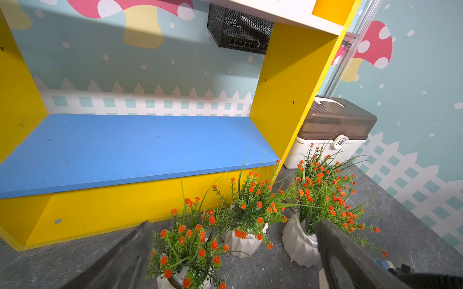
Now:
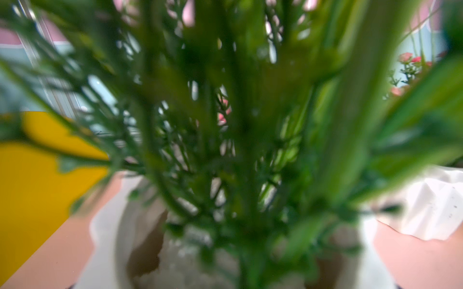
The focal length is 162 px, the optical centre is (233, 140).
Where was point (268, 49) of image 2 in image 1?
out of view
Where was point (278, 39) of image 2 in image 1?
out of view
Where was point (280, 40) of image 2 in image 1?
out of view
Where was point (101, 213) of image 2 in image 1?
out of view
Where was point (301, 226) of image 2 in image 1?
moved
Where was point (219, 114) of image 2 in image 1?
out of view
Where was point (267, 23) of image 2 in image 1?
out of view
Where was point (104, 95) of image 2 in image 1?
out of view
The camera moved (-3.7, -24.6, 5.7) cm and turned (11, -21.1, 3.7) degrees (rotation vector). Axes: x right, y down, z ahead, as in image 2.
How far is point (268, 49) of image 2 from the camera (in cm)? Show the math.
Match in image 1: out of view, so can't triangulate
Depth by eye ≈ 5.5 cm
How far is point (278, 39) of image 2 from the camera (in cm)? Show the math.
Match in image 1: out of view, so can't triangulate
Depth by eye ≈ 5.7 cm
